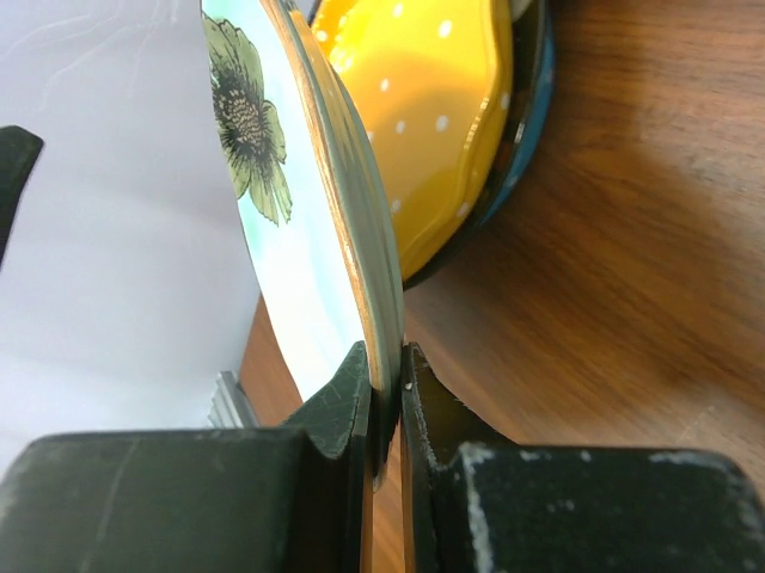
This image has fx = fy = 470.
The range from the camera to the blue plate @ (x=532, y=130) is 217 millimetres.
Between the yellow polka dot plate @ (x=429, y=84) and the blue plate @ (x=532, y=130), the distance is 53 millimetres.
